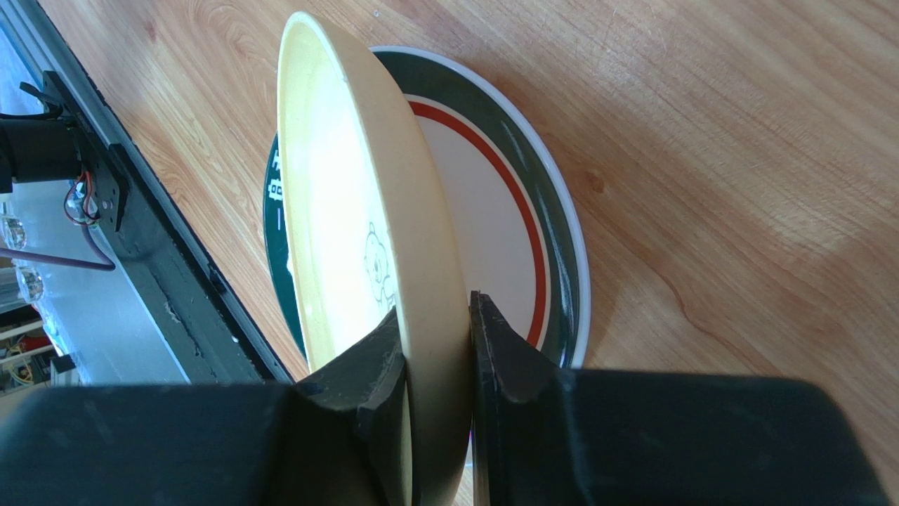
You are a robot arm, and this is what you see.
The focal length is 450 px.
How far must the arm move sideways so the gripper is aligned with the cream-yellow plate near <348, 211>?
(a) 4.8 cm left
(b) 4.8 cm right
(a)

How far must I translate sideways so my jaws align with the dark-rimmed plate near <506, 222>?
(a) 2.6 cm left
(b) 2.6 cm right
(b)

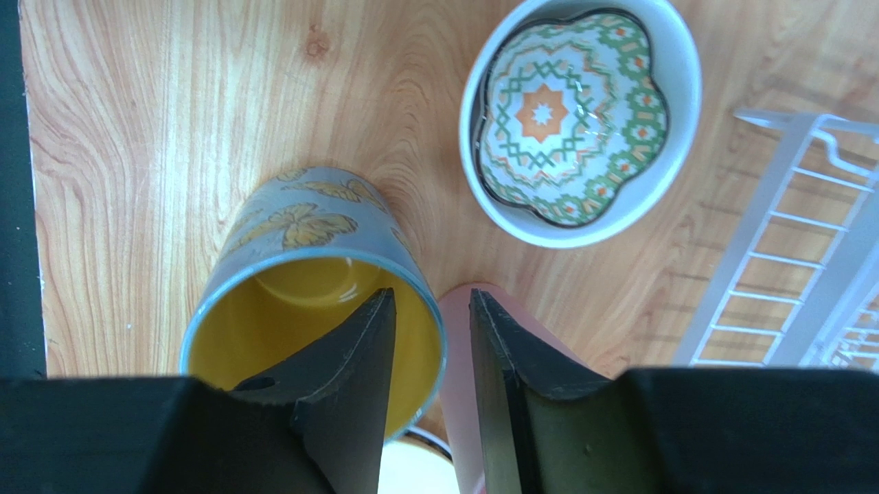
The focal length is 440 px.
How far must the arm move sideways so the gripper is aligned with the small white patterned bowl near <578, 113>?
(a) 7.8 cm left
(b) 7.8 cm right
(b)

How far must I translate sideways so my jaws align with the blue mug near <299, 247>?
(a) 3.8 cm left
(b) 3.8 cm right
(a)

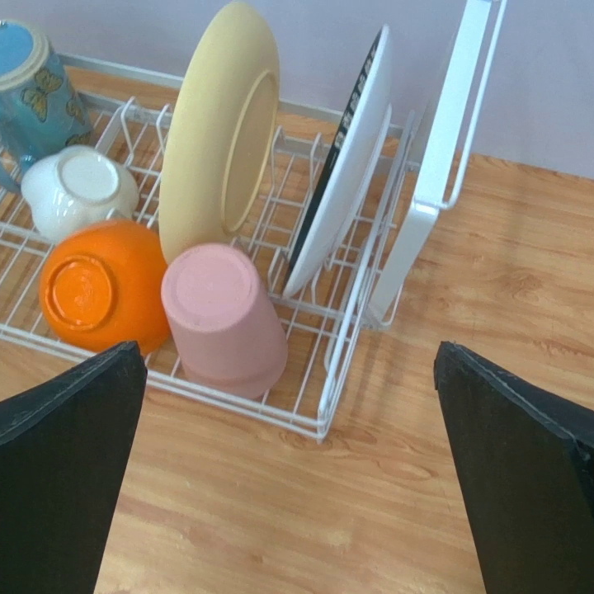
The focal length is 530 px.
How far must the arm move sideways so the gripper is aligned with the tumbler?
(a) 4.0 cm left
(b) 4.0 cm right
(a)

